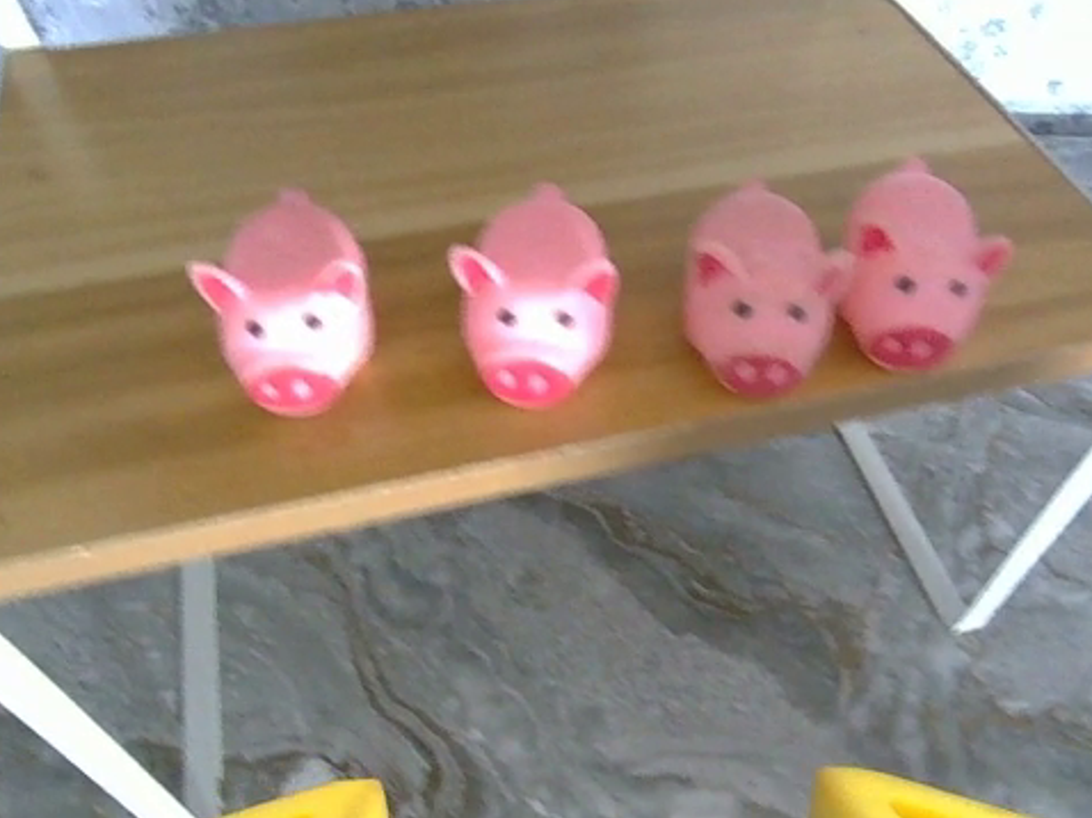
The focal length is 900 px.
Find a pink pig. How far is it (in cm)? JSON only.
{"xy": [924, 261], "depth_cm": 18.8}
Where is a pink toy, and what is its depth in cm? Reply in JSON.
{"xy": [291, 284], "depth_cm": 17.7}
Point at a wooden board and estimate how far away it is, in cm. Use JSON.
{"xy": [97, 446], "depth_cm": 18.4}
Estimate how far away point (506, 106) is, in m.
0.265
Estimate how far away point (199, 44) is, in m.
0.283
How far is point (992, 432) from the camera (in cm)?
40.5
